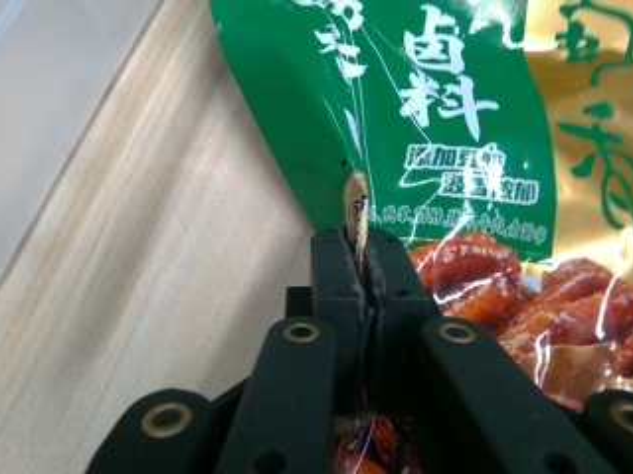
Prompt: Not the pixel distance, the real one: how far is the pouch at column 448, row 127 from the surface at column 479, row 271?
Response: Approx. 36 mm

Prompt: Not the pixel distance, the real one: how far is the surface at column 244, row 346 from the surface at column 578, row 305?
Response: Approx. 77 mm

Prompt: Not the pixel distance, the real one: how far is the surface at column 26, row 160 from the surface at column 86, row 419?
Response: Approx. 69 mm

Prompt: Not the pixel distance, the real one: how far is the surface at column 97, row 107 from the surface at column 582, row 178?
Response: Approx. 134 mm

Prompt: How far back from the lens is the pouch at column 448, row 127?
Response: Approx. 103 mm

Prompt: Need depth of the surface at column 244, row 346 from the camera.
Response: Approx. 109 mm

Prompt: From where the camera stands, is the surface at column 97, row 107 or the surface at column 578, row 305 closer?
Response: The surface at column 578, row 305

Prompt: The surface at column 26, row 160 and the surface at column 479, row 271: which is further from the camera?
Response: The surface at column 26, row 160

